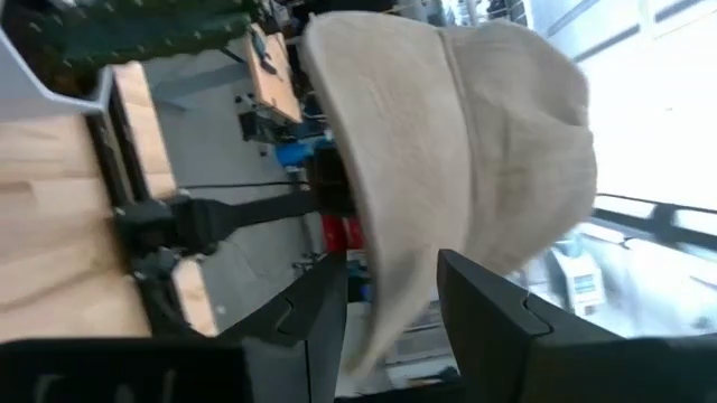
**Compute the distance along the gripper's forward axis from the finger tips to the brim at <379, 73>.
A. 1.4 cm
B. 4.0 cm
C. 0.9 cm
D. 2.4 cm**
B. 4.0 cm

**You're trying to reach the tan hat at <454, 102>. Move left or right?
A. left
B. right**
B. right

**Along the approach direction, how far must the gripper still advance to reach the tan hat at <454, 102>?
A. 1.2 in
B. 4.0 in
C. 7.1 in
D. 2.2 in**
D. 2.2 in

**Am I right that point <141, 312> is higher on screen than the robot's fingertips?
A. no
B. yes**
A. no

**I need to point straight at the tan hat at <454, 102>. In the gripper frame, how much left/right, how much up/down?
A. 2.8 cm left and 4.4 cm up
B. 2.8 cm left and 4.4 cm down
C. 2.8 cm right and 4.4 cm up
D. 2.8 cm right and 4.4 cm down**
C. 2.8 cm right and 4.4 cm up

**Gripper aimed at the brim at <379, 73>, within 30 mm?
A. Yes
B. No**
B. No

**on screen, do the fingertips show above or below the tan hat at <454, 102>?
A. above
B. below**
B. below

